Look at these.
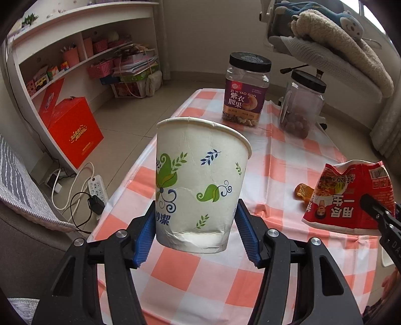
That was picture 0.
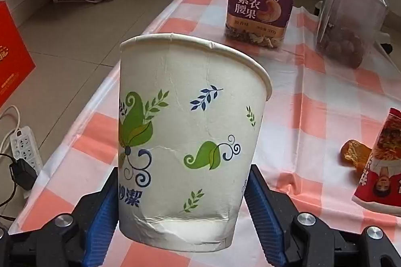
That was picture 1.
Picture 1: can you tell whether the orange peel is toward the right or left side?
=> right
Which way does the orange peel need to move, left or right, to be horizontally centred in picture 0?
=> left
